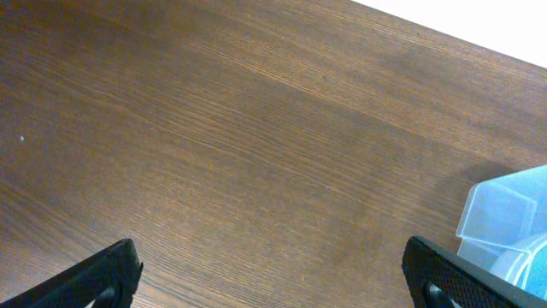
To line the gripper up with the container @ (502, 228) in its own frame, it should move 0.253 meters to the right and 0.135 meters down.
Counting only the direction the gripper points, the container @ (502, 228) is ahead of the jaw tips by 0.168 meters.
